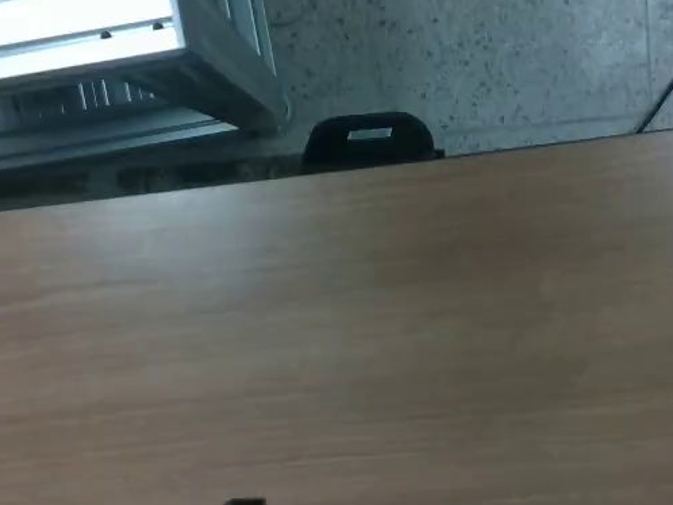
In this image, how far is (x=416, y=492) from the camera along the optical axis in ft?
1.767

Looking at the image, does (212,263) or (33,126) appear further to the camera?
(33,126)

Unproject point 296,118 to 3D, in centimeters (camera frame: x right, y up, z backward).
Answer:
(-5.8, 19.7, -120.3)

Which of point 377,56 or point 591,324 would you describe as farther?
point 377,56

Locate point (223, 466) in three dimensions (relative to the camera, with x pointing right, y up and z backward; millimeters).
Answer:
(-73, -139, -541)

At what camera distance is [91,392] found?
53.8cm

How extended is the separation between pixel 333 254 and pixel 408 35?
73.9cm

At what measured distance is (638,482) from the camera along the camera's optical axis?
534 mm

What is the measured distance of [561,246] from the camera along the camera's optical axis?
20.50 inches

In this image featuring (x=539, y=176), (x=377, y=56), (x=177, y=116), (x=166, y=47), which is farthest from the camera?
(x=377, y=56)

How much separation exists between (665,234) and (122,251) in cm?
34.2

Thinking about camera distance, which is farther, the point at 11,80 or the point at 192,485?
the point at 192,485

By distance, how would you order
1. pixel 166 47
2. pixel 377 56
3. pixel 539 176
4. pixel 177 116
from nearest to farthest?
pixel 166 47 → pixel 539 176 → pixel 177 116 → pixel 377 56

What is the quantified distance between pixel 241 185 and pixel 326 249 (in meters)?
0.068

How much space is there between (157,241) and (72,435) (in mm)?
139

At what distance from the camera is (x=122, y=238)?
528 mm

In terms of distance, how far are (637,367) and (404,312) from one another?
149mm

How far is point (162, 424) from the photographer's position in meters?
0.539

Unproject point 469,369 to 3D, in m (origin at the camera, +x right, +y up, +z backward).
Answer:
(0.085, -0.075, -0.530)

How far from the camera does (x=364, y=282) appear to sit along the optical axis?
526 millimetres

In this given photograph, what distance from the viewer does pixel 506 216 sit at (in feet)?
1.705

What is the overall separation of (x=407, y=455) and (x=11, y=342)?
265 mm

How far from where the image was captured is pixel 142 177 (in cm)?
121.3
